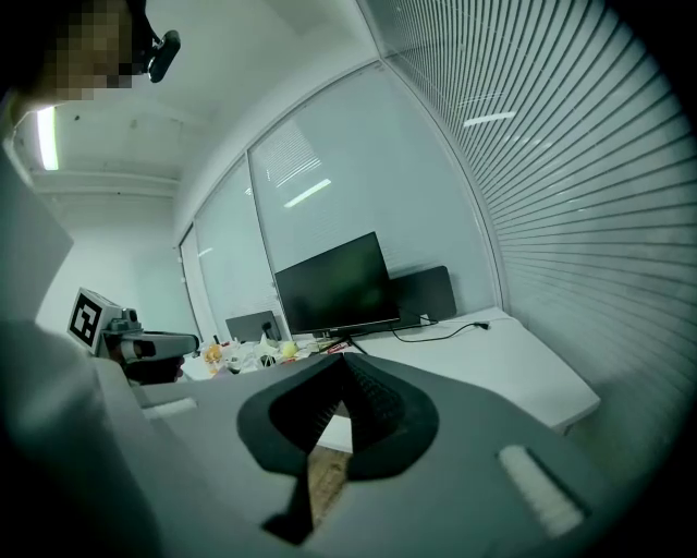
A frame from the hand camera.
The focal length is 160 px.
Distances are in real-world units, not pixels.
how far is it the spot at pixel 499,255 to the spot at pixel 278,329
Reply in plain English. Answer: Straight-line distance, the spot at pixel 499,255 to the spot at pixel 278,329: 1.337 meters.
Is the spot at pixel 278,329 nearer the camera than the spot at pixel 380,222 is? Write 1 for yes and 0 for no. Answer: 0
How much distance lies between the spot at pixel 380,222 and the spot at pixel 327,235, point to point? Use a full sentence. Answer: Going straight from the spot at pixel 380,222 to the spot at pixel 327,235 covers 0.289 meters.
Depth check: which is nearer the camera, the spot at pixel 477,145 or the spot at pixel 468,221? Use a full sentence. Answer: Comparing the spot at pixel 477,145 and the spot at pixel 468,221, the smaller distance from the camera belongs to the spot at pixel 477,145.
